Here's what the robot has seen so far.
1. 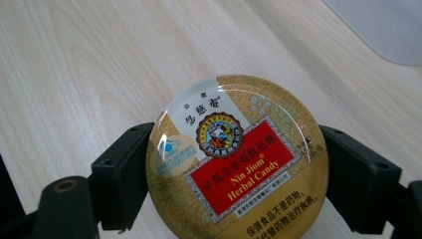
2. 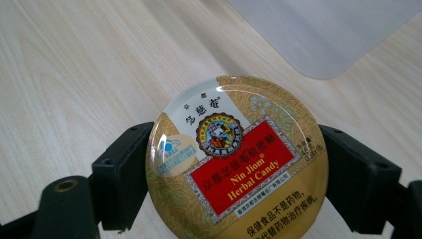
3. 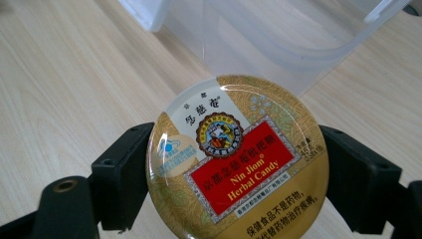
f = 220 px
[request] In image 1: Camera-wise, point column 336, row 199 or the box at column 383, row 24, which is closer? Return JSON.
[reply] {"result": "point column 336, row 199"}
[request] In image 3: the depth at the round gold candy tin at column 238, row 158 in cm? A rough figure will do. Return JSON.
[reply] {"result_cm": 7}
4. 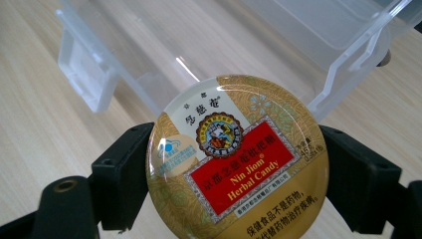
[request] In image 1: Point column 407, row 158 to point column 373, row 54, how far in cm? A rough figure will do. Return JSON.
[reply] {"result_cm": 7}
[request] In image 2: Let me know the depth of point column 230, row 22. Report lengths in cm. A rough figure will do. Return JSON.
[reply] {"result_cm": 19}
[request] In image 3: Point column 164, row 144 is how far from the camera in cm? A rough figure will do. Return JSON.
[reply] {"result_cm": 7}
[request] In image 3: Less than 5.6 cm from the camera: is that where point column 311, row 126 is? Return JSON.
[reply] {"result": false}
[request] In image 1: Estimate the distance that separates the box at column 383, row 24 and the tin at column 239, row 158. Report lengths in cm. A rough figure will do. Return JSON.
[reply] {"result_cm": 16}
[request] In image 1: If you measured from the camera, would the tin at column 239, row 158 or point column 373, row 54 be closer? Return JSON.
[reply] {"result": "tin at column 239, row 158"}
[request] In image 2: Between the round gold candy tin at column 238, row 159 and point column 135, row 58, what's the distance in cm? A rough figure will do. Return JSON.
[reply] {"result_cm": 14}
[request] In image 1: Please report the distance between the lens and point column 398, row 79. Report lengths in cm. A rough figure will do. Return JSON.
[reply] {"result_cm": 14}
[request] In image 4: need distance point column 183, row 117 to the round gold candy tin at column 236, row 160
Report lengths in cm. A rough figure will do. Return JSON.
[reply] {"result_cm": 2}
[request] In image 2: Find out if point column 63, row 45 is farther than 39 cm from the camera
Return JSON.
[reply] {"result": false}
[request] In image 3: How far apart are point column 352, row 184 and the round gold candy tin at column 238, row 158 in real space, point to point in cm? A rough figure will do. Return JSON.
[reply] {"result_cm": 4}
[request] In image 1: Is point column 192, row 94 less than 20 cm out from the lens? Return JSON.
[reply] {"result": true}
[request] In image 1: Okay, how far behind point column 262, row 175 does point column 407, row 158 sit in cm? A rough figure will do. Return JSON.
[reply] {"result_cm": 6}
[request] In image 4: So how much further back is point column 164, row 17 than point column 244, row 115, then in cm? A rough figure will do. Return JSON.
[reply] {"result_cm": 22}
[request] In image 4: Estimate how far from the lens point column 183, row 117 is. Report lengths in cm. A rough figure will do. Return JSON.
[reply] {"result_cm": 7}
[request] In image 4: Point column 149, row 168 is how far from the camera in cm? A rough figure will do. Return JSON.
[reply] {"result_cm": 7}
